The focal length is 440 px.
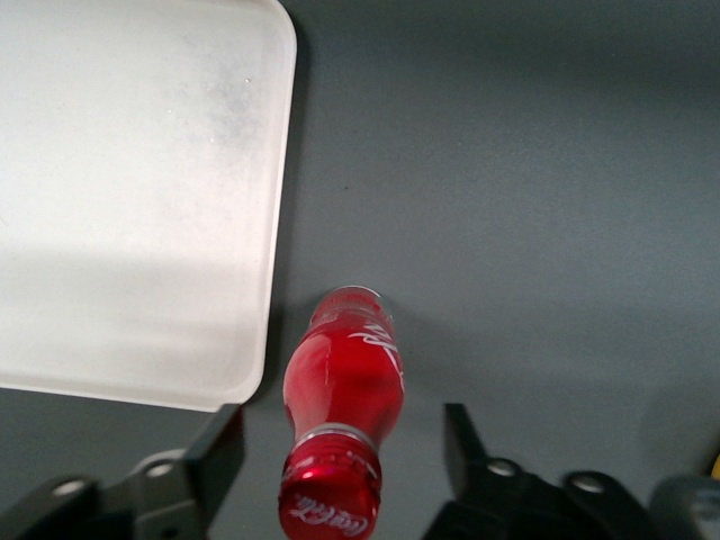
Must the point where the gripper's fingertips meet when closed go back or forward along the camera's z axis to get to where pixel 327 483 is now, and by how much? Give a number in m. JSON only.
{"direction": "back", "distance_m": 0.045}

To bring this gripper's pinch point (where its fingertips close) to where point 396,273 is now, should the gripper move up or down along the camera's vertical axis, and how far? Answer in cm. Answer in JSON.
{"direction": "up", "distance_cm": 5.1}

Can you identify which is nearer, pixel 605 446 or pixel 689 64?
pixel 689 64

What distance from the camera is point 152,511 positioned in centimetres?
8.7

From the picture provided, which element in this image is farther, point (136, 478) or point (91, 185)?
point (91, 185)

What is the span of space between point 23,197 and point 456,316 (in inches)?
11.49

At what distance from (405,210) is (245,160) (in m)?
0.107

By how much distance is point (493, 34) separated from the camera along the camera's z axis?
268 mm

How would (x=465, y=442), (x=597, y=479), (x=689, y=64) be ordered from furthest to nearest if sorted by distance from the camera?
(x=689, y=64) → (x=465, y=442) → (x=597, y=479)

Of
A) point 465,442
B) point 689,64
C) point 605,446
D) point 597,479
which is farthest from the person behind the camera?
point 605,446

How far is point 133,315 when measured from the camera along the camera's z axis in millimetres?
286

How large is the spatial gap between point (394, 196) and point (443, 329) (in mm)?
95

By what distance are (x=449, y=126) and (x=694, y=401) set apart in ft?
0.850

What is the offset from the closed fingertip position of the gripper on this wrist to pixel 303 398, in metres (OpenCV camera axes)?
(-0.012, -0.007, 0.000)

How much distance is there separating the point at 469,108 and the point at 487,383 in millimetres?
183

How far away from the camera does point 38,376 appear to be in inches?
11.41

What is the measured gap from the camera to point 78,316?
0.286m

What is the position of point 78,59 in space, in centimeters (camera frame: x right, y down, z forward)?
(-17.7, -13.1, 26.5)

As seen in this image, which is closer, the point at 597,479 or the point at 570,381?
the point at 597,479

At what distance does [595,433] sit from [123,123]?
1.249 feet

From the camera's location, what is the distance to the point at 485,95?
27.3cm

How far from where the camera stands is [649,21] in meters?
0.269

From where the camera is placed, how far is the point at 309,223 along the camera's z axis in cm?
28.2

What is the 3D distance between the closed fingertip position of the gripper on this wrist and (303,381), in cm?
1.9

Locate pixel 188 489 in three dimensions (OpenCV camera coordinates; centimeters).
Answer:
(-4.4, 5.5, 10.7)

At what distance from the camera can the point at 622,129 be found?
0.912 feet

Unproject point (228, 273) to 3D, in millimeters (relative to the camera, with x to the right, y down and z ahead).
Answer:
(-89, 2, 284)
